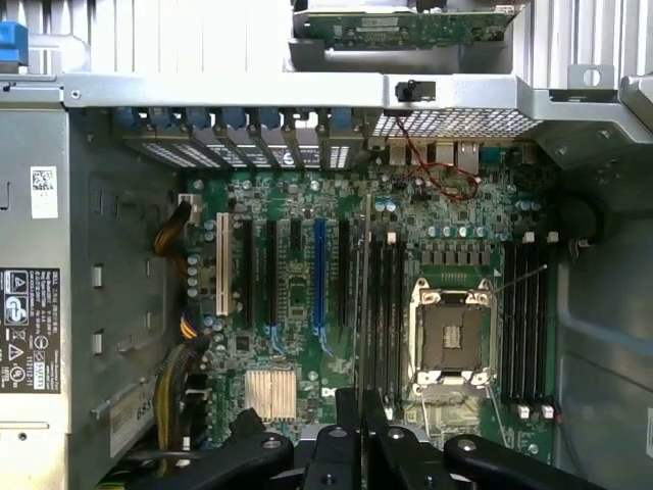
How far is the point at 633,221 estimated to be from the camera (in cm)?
26.4

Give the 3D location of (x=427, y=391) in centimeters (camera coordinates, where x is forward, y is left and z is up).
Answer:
(34.6, -8.8, -12.2)

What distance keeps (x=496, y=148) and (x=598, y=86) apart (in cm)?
12.3

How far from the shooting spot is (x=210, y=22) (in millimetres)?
363

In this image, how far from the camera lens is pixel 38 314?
201 millimetres

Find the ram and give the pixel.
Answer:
(362, 297)

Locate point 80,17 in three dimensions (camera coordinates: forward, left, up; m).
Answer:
(0.361, 0.223, 0.211)

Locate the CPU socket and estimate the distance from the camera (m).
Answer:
(449, 341), 0.351 m

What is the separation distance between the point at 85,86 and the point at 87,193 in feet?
0.181

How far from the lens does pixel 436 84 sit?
196mm

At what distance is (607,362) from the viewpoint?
0.289 metres

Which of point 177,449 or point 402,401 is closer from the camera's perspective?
point 177,449

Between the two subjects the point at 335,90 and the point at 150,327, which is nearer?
the point at 335,90

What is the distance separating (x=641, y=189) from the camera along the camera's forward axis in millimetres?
254

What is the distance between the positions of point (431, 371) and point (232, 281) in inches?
7.49

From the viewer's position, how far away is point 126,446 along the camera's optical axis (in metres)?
0.267

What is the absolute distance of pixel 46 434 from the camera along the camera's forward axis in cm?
20.4

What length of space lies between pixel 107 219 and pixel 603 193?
33.9 cm

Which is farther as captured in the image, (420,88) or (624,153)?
(624,153)
